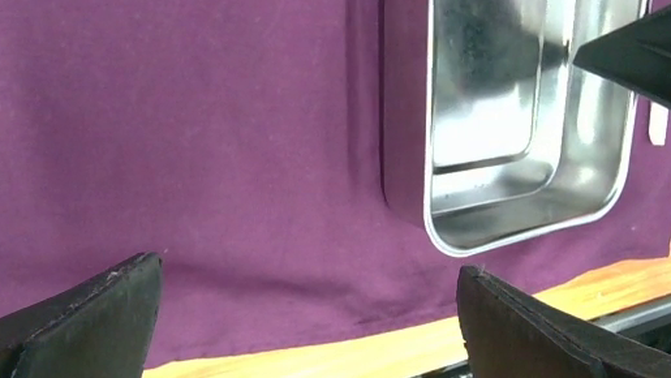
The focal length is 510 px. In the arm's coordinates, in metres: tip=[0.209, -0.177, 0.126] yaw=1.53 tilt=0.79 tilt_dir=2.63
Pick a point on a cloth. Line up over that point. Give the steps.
Cloth: pixel (128, 72)
Where the gripper would land: (215, 205)
Gap right in the image ≈ -0.039 m
Gap up in the image ≈ 0.061 m
Image right, in the arm's axes = (cos(yaw), sin(yaw)) = (cos(1.53), sin(1.53)) = (0.041, 0.999)
Image up, in the arm's axes = (-sin(yaw), cos(yaw)) = (-0.999, 0.041)
Move = gap right × image right + gap up × image up = -0.039 × (0.041, 0.999) + 0.061 × (-0.999, 0.041) = (-0.063, -0.036) m
New position = tip + move = (0.209, -0.177) + (-0.063, -0.036) = (0.146, -0.213) m
Length of the move = √((-0.063)² + (-0.036)²) = 0.073 m
Lined up before the move (within 0.02 m)? 0.073 ≥ 0.02, so no
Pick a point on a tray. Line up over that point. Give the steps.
Tray: pixel (507, 141)
Where the gripper would land: (215, 205)
Gap right in the image ≈ 0.189 m
Gap up in the image ≈ 0.031 m
Image right, in the arm's axes = (cos(yaw), sin(yaw)) = (cos(1.53), sin(1.53)) = (0.041, 0.999)
Image up, in the arm's axes = (-sin(yaw), cos(yaw)) = (-0.999, 0.041)
Move = gap right × image right + gap up × image up = 0.189 × (0.041, 0.999) + 0.031 × (-0.999, 0.041) = (-0.023, 0.190) m
New position = tip + move = (0.209, -0.177) + (-0.023, 0.190) = (0.186, 0.013) m
Length of the move = √((-0.023)² + 0.190²) = 0.191 m
Lined up before the move (within 0.02 m)? 0.191 ≥ 0.02, so no
